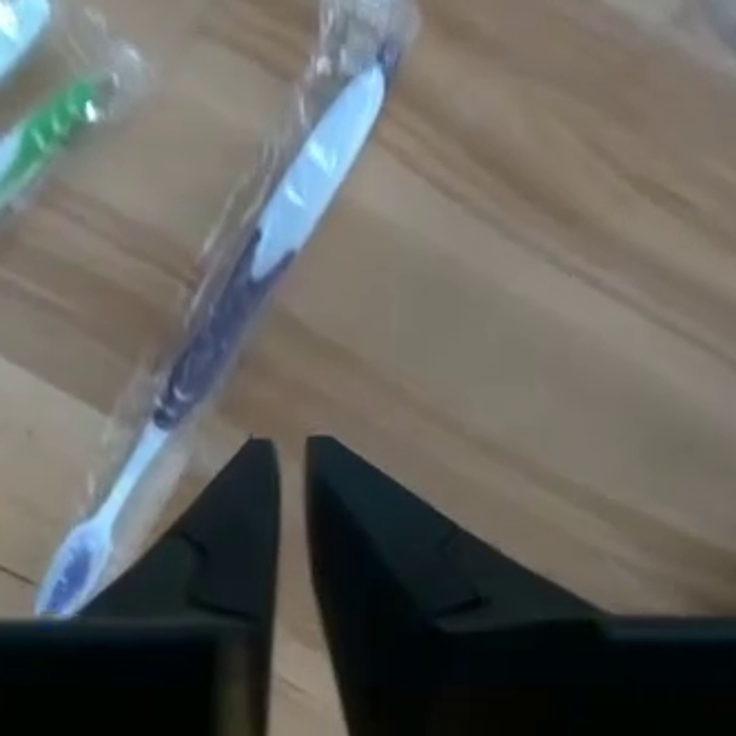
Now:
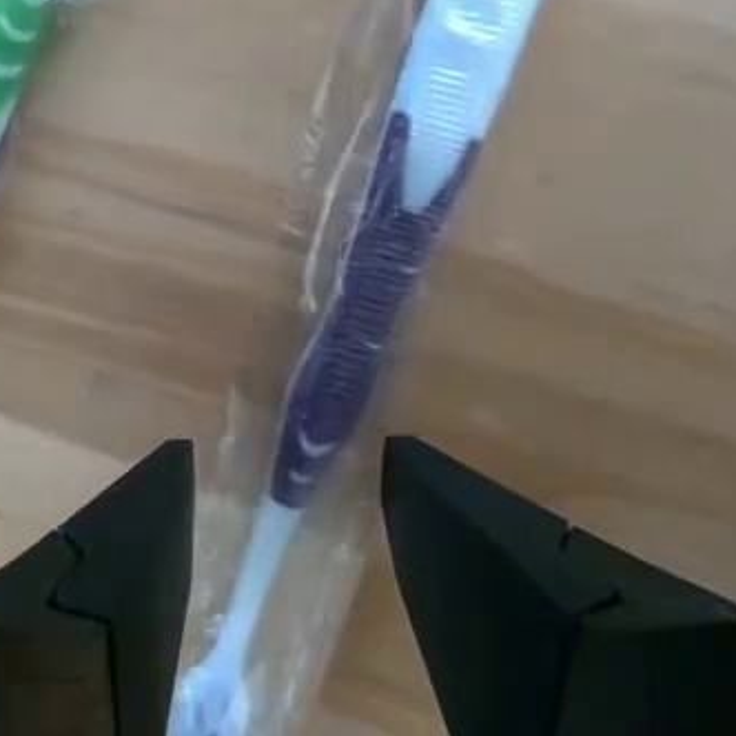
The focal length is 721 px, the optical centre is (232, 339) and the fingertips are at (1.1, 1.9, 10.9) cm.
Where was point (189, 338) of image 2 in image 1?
[115, 321]
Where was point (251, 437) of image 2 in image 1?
[142, 385]
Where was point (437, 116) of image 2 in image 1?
[276, 235]
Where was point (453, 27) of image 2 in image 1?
[297, 196]
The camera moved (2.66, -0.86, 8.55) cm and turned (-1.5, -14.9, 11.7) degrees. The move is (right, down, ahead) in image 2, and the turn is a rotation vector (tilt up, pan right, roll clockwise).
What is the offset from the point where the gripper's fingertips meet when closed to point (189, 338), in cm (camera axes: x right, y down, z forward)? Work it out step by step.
Match in image 1: (115, 321)
Lens distortion: small
With the camera's turn undone = (115, 321) rotated by (1.5, 14.9, -11.7) degrees = (299, 307)
Shift in x = 299 − 189 = 110 px
Pixels from centre = 299 − 232 = 67 px
Depth = (focal length × move right − pixels from centre × move ahead) / shift = (721 × 2.66 − 67 × 8.55) / 110 = (1917.86 − 572.85) / 110 = 1345.01 / 110 = 12.2 cm
Right of the camera = (x − centre x) × depth / focal length = (189 − 232) × 12.2 / 721 = -0.7 cm
Down from the camera = (y − centre y) × depth / focal length = (338 − 339) × 12.2 / 721 = 0.0 cm
Offset = (right, down, depth) − fingertips = (-0.7, 0.0, 12.2) − (1.1, 1.9, 10.9) = (-1.8, -1.9, 1.3) cm
If I closed now, would that point be between the fingertips? no
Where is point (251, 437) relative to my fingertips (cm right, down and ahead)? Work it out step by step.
Match in image 1: (142, 385)
Lens distortion: small
With the camera's turn undone = (142, 385) rotated by (1.5, 14.9, -11.7) degrees = (339, 364)
Shift in x = 339 − 251 = 88 px
Pixels from centre = 339 − 232 = 107 px
Depth = (focal length × move right − pixels from centre × move ahead) / shift = (721 × 2.66 − 107 × 8.55) / 88 = (1917.86 − 914.85) / 88 = 1003.01 / 88 = 11.4 cm
Right of the camera = (x − centre x) × depth / focal length = (251 − 232) × 11.4 / 721 = 0.3 cm
Down from the camera = (y − centre y) × depth / focal length = (437 − 339) × 11.4 / 721 = 1.5 cm
Offset = (right, down, depth) − fingertips = (0.3, 1.5, 11.4) − (1.1, 1.9, 10.9) = (-0.8, -0.4, 0.5) cm
If I closed now, would that point be between the fingertips? maybe
